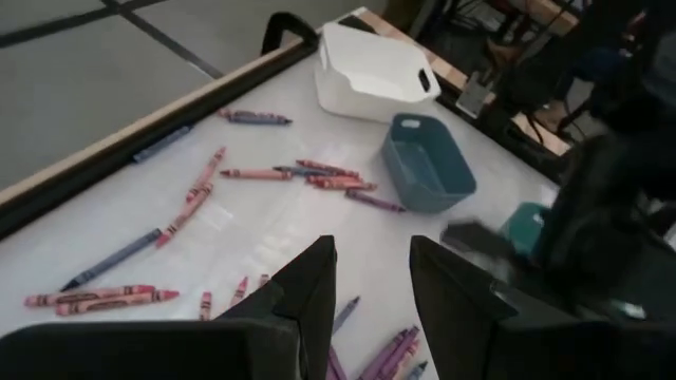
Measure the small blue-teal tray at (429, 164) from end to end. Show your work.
Real span ≈ 16.7 cm
Edge pixels: (397, 114), (447, 208)
Span in pixels = √((447 − 397)² + (208 − 114)²) = 106 px
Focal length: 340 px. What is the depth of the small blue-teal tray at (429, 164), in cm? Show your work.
Distance = focal length × real span / span in pixels = 340 × 16.7 / 106 = 53.6 cm
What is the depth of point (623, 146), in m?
0.222
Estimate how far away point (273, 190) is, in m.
0.434
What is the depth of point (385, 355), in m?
0.358
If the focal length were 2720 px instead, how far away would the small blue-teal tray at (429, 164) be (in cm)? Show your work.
Distance = focal length × real span / span in pixels = 2720 × 16.7 / 106 = 428.5 cm
